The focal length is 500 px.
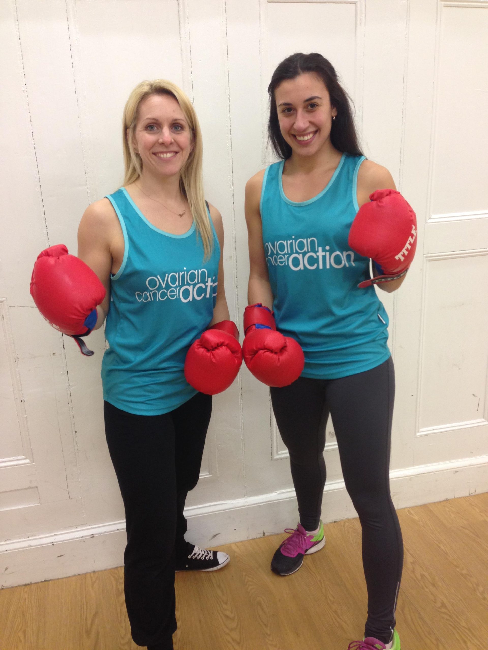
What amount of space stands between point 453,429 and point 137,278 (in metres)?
1.52

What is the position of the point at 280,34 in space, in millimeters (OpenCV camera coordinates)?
(114, -907, 1564)

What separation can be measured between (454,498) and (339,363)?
118 centimetres

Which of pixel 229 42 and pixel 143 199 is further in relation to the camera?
pixel 229 42

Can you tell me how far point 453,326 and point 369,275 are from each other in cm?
77

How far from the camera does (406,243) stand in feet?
4.00

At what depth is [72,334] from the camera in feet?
3.92

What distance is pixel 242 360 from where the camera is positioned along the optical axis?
4.51 ft

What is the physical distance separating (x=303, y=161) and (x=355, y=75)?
502mm

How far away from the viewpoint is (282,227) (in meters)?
1.33

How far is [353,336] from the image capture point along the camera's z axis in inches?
52.6

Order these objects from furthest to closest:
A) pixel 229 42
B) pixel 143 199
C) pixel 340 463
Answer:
pixel 340 463
pixel 229 42
pixel 143 199

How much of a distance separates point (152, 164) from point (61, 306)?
0.42 metres

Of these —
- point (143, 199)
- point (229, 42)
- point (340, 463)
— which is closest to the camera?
point (143, 199)

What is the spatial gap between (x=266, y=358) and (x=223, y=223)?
0.61 m

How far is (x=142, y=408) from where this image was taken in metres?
1.26

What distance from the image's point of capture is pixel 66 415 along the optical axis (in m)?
1.71

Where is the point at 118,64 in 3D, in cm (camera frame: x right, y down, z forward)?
(-37, -77, 148)

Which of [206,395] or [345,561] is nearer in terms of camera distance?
[206,395]

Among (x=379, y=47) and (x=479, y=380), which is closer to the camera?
(x=379, y=47)

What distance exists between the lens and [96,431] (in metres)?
1.74

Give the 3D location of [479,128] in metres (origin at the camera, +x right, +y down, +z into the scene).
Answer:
(0.84, -0.70, 1.79)

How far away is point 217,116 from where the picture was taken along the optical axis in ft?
5.21
